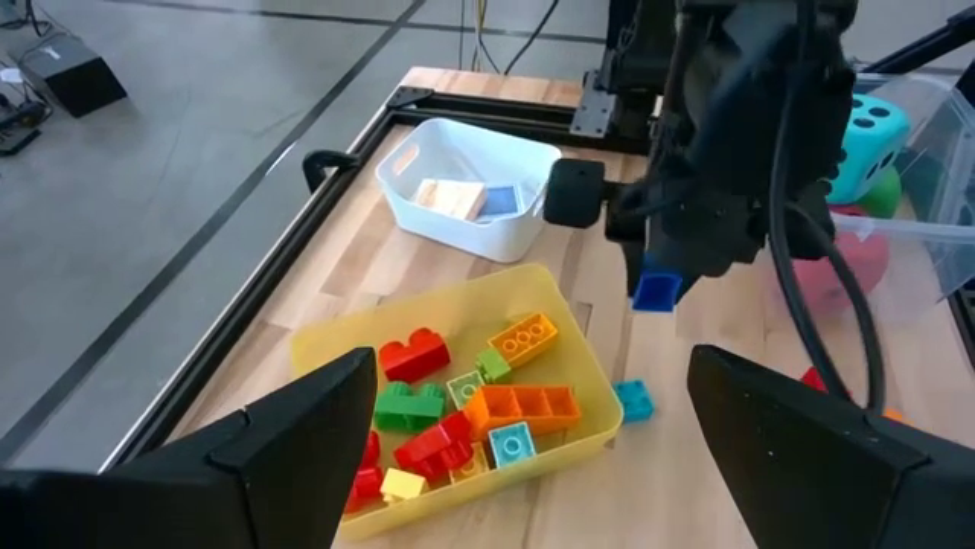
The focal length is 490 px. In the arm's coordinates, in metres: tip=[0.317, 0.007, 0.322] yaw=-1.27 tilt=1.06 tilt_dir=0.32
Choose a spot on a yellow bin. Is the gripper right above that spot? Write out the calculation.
Yellow bin: pixel (476, 307)
Spot straight below the gripper: below the picture
Offset right in the picture ≈ -0.041 m
Offset up in the picture ≈ 0.256 m
Picture right, in the arm's axes = (cos(yaw), sin(yaw)) = (cos(-1.27), sin(-1.27)) = (0.296, -0.955)
Picture up, in the arm's axes = (-sin(yaw), cos(yaw)) = (0.955, 0.296)
Move = offset right × picture right + offset up × picture up = -0.041 × (0.296, -0.955) + 0.256 × (0.955, 0.296) = (0.232, 0.115) m
New position = tip + move = (0.317, 0.007) + (0.232, 0.115) = (0.549, 0.122) m
Length of the move = √(0.232² + 0.115²) = 0.259 m
Lined up (within 0.02 m)? 0.259 ≥ 0.02, so no
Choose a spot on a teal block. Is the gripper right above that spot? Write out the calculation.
Teal block: pixel (512, 444)
Spot straight below the gripper: below the picture
Offset right in the picture ≈ -0.008 m
Offset up in the picture ≈ 0.103 m
Picture right, in the arm's axes = (cos(yaw), sin(yaw)) = (cos(-1.27), sin(-1.27)) = (0.296, -0.955)
Picture up, in the arm's axes = (-sin(yaw), cos(yaw)) = (0.955, 0.296)
Move = offset right × picture right + offset up × picture up = -0.008 × (0.296, -0.955) + 0.103 × (0.955, 0.296) = (0.096, 0.038) m
New position = tip + move = (0.317, 0.007) + (0.096, 0.038) = (0.413, 0.045) m
Length of the move = √(0.096² + 0.038²) = 0.103 m
Lined up (within 0.02 m)? 0.103 ≥ 0.02, so no
